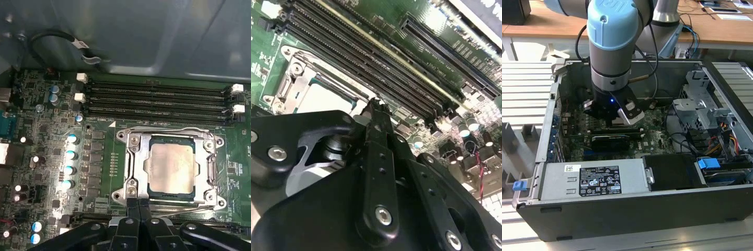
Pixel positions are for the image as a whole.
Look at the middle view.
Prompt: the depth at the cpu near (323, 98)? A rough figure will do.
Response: 17 cm.

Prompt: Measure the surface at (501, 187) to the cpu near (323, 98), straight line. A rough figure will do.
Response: 17 cm.

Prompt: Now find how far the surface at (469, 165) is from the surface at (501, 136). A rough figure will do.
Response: 4 cm.

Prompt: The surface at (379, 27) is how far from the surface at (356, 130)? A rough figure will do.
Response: 7 cm.

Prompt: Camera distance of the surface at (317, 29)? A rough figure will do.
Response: 14 cm.

